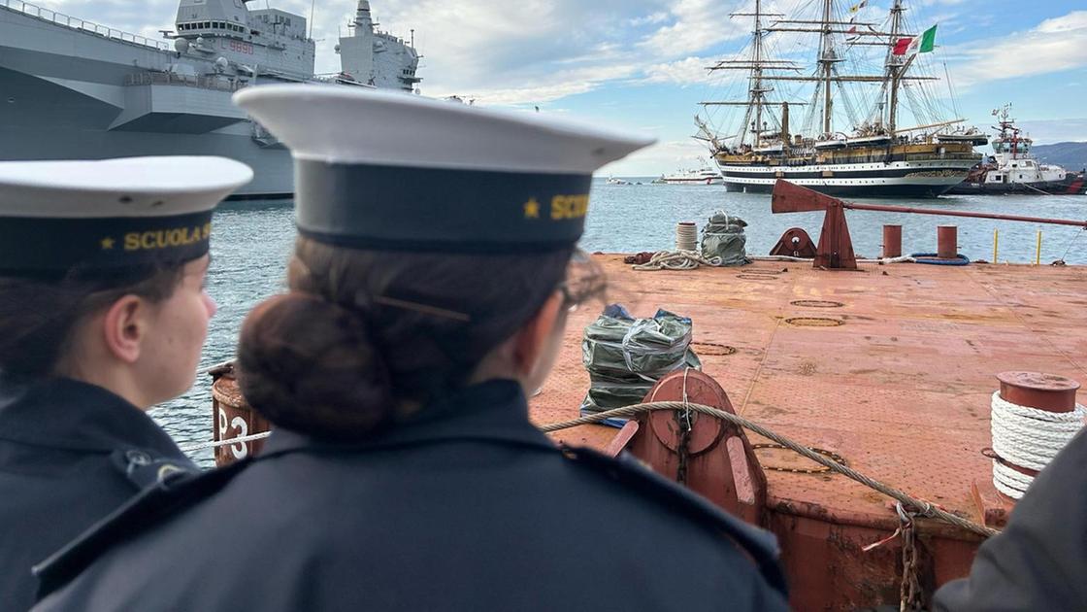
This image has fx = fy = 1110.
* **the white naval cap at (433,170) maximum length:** 27.0 centimetres
